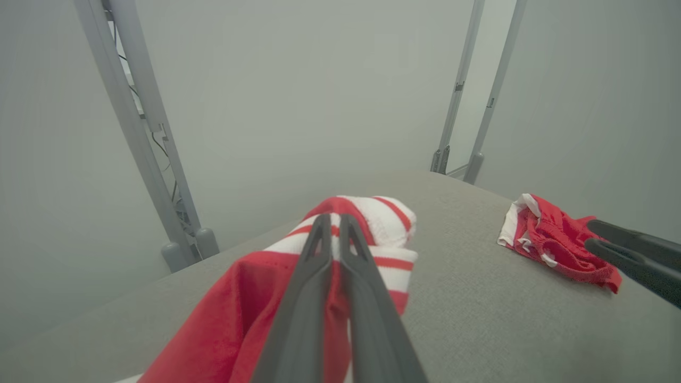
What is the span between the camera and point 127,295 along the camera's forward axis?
336 millimetres

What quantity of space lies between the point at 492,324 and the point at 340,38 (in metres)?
0.66

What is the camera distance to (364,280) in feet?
0.25

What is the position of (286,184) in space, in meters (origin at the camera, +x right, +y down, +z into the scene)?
(-0.153, -0.056, 0.728)

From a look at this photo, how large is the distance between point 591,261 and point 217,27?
0.71m

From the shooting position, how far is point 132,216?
1.678 feet

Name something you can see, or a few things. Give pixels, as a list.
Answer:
- garment (367, 223)

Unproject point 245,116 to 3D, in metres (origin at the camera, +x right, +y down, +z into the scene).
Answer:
(-0.213, -0.196, 0.575)

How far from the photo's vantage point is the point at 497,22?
85.5 cm

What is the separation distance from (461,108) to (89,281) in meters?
1.26

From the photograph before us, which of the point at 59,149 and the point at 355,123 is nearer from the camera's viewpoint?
the point at 59,149

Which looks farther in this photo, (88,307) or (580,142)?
(580,142)

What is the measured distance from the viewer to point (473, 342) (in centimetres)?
28.8

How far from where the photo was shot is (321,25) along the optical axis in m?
0.58

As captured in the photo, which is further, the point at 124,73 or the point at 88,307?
the point at 88,307

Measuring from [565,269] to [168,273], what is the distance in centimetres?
77.6

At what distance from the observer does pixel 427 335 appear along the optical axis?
29.0 cm

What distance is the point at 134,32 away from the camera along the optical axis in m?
0.40
